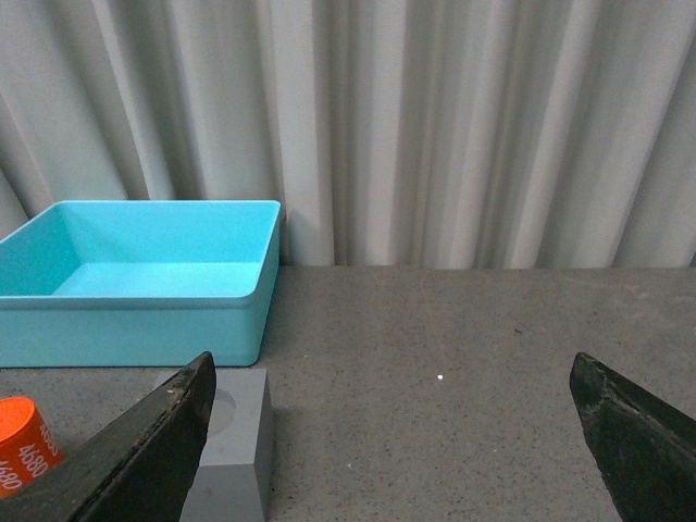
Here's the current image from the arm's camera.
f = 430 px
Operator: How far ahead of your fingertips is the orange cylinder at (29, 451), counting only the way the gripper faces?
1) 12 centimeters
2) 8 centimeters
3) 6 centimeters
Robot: 1
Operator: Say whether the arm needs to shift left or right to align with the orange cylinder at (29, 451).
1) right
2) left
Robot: 2
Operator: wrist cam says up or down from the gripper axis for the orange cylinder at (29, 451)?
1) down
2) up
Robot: 1
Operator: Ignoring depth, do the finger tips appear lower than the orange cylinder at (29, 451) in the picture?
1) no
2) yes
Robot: 1
